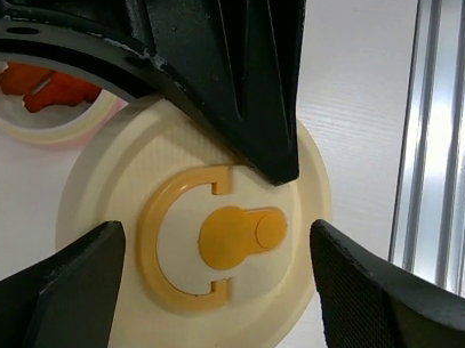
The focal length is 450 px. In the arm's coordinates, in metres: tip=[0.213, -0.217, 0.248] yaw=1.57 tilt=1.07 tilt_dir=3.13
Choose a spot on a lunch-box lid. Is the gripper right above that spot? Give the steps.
Lunch-box lid: at (182, 346)
Where the gripper would land: (213, 235)
Offset right in the image ≈ -0.011 m
Offset up in the image ≈ -0.041 m
Image right, in the arm's axes = (cos(yaw), sin(yaw)) = (cos(1.57), sin(1.57)) = (0.001, 1.000)
Image up, in the arm's axes = (-sin(yaw), cos(yaw)) = (-1.000, 0.001)
Move = offset right * image right + offset up * image up = -0.011 * (0.001, 1.000) + (-0.041) * (-1.000, 0.001) = (0.041, -0.011) m
New position = tip + move = (0.213, -0.217) + (0.041, -0.011) = (0.254, -0.228) m
Length of the move = sqrt(0.041^2 + (-0.011)^2) = 0.042 m
Lined up (within 0.02 m)? 0.042 >= 0.02, so no
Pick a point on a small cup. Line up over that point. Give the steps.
Small cup: at (56, 129)
Where the gripper would land: (213, 235)
Offset right in the image ≈ -0.118 m
Offset up in the image ≈ 0.089 m
Image right, in the arm's axes = (cos(yaw), sin(yaw)) = (cos(1.57), sin(1.57)) = (0.001, 1.000)
Image up, in the arm's axes = (-sin(yaw), cos(yaw)) = (-1.000, 0.001)
Move = offset right * image right + offset up * image up = -0.118 * (0.001, 1.000) + 0.089 * (-1.000, 0.001) = (-0.089, -0.118) m
New position = tip + move = (0.213, -0.217) + (-0.089, -0.118) = (0.124, -0.335) m
Length of the move = sqrt((-0.089)^2 + (-0.118)^2) = 0.148 m
Lined up already (within 0.02 m)? 0.148 >= 0.02, so no
